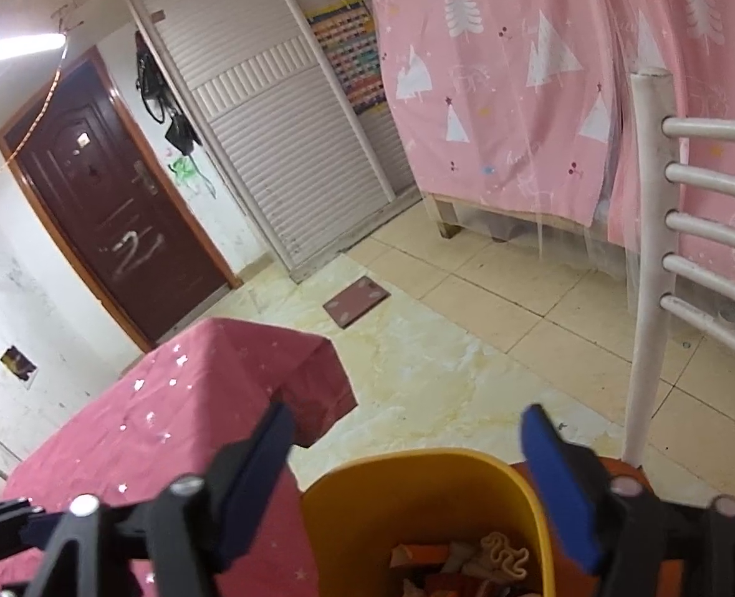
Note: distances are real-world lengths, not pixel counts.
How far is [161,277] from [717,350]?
9.611ft

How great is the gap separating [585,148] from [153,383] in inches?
43.85

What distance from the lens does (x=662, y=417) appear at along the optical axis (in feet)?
2.335

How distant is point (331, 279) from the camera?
2.027m

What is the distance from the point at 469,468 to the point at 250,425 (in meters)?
0.189

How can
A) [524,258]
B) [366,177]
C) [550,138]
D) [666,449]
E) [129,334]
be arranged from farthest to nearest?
[129,334] → [366,177] → [524,258] → [550,138] → [666,449]

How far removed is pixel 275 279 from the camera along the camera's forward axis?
7.832 feet

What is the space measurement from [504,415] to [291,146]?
1.646 meters

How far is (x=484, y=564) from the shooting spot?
1.070ft

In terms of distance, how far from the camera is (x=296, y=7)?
1.589m

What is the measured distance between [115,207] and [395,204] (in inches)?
73.06

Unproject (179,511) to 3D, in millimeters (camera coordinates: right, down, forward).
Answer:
(-40, 42, 63)

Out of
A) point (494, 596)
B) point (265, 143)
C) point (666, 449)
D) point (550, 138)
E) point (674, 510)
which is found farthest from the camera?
point (265, 143)

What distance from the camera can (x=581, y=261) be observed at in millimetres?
1124

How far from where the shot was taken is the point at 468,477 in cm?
27.8

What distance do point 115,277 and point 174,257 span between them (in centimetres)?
46.2

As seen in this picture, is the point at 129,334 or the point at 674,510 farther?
the point at 129,334

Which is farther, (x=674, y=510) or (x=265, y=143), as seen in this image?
(x=265, y=143)

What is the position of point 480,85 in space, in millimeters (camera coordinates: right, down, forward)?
(352, -707, 1086)

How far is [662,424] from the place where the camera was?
2.292 ft

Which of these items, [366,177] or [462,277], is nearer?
[462,277]

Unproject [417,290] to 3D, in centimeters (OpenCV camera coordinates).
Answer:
(21.0, -3.3, 159.4)

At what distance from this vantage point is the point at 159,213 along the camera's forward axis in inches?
88.42
